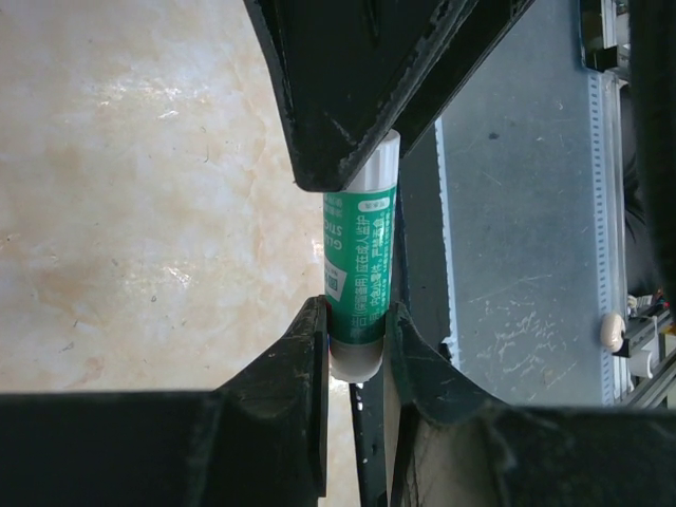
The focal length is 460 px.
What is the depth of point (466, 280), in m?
0.442
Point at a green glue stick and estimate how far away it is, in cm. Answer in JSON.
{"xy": [359, 208], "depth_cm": 11.3}
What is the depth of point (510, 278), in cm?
49.7
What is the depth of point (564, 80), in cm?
58.3
